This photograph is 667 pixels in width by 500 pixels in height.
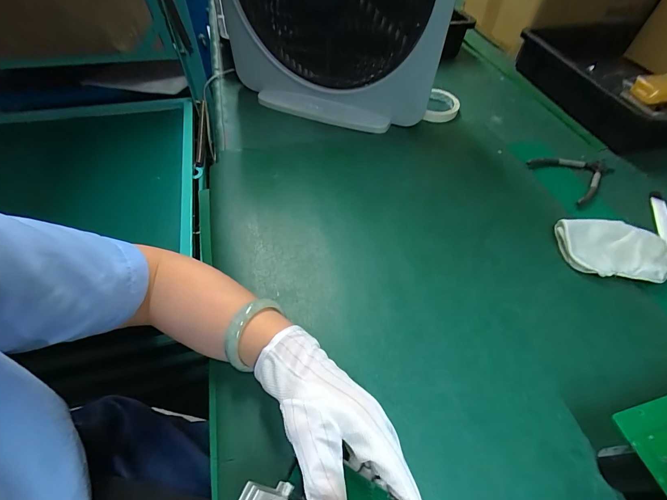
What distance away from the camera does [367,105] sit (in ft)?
1.952

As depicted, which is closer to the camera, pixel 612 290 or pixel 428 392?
pixel 428 392

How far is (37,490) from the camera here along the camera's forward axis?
0.227m

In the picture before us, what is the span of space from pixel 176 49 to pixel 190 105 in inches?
4.53

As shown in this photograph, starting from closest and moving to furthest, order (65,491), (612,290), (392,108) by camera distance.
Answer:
(65,491)
(612,290)
(392,108)

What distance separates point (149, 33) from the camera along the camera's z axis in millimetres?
636

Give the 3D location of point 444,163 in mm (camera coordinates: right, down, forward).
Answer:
(193, -149, 563)

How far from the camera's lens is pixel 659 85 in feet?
2.200

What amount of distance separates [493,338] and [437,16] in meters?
0.438

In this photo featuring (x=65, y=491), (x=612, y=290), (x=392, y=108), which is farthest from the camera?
(x=392, y=108)

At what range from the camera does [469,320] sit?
37.2 cm

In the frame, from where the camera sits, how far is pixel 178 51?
2.244 ft

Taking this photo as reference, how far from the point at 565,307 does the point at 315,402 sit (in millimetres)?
325

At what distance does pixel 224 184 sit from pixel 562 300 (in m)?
0.472

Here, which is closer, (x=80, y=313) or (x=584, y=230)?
(x=80, y=313)

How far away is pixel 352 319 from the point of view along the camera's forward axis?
36.8 centimetres

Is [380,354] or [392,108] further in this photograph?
[392,108]

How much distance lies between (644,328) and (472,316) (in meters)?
0.194

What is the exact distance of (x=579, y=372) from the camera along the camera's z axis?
1.092ft

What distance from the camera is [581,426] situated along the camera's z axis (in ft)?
1.005

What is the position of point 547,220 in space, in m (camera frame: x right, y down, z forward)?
(0.310, -0.043, 0.466)

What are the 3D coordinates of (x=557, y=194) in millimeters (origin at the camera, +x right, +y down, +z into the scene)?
(344, -84, 495)

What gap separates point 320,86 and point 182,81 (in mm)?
378
